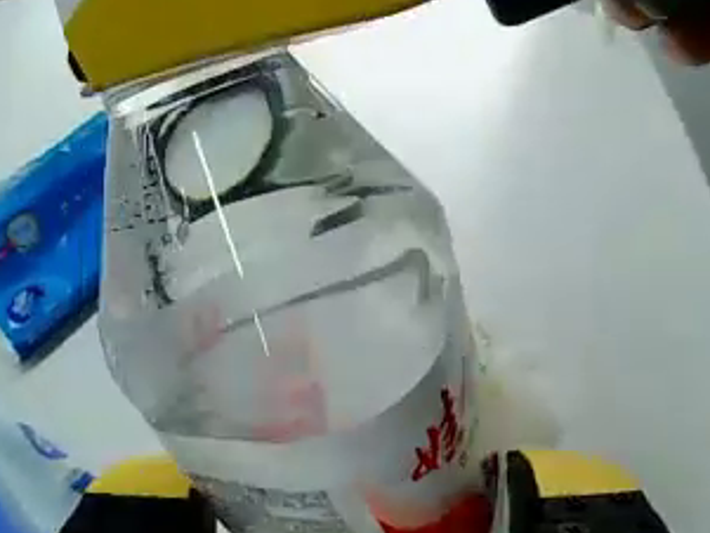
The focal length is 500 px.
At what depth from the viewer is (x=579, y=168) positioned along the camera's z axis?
38.8 cm

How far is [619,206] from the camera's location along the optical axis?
34.8 cm

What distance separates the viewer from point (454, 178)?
0.344m

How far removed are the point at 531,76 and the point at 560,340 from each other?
0.439 m

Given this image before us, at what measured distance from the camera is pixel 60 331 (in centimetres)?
19.9

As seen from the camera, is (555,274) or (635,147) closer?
(555,274)

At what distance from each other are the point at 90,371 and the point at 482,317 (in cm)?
18.4

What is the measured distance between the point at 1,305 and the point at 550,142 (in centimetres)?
42.9

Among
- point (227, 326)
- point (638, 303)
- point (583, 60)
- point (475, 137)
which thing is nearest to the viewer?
point (227, 326)

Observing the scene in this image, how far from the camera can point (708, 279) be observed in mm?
293

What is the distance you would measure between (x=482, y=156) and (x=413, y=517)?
12.92 inches

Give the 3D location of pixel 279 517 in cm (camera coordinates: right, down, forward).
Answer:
(-1.5, 4.8, 8.6)

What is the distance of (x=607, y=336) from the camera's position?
24.3 cm

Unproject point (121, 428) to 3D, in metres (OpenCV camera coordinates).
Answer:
(-0.091, 0.064, 0.174)

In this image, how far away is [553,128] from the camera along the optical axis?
445 mm

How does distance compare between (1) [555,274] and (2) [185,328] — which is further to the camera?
(1) [555,274]

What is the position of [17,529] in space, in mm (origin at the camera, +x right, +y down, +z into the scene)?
(-117, 94, 127)

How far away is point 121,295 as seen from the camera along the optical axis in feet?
0.236

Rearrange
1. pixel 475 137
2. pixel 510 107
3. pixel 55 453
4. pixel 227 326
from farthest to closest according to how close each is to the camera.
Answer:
pixel 510 107 > pixel 475 137 > pixel 55 453 > pixel 227 326

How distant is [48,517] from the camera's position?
0.454 feet

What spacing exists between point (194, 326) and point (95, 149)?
211 millimetres

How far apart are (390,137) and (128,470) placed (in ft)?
1.071

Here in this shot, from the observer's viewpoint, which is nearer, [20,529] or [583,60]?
[20,529]
